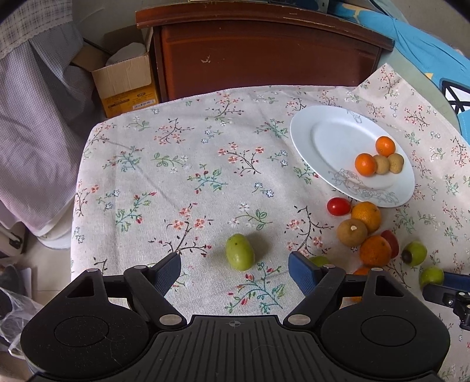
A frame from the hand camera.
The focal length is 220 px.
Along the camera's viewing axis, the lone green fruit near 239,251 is 16.9 cm out.
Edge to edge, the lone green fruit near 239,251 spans 2.3 cm.
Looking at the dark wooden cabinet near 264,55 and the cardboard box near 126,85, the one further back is the cardboard box.
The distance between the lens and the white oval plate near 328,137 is 28.6 cm.
